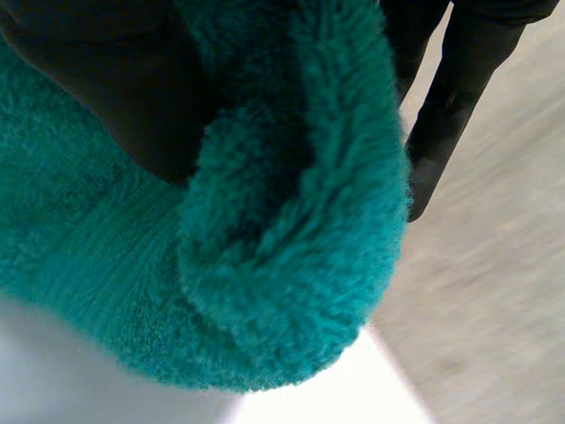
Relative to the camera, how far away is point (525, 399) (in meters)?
0.469

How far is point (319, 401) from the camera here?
0.352m

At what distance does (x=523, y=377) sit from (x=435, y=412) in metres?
0.124

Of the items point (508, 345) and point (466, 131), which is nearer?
point (508, 345)

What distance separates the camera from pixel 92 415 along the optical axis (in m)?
0.174

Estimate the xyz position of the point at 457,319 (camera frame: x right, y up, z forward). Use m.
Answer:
(0.248, -0.152, 0.528)

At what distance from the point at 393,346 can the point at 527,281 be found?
0.674 ft

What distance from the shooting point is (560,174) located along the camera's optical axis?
51.2 centimetres

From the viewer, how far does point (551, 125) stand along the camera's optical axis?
1.746ft

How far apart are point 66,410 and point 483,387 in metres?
0.510

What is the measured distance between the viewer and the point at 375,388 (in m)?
0.508

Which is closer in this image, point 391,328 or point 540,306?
point 540,306

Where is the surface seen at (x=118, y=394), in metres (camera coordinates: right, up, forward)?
(-0.083, -0.092, 0.190)

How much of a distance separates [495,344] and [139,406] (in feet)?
1.569

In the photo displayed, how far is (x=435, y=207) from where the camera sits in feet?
1.908

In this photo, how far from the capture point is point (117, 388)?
19.3cm

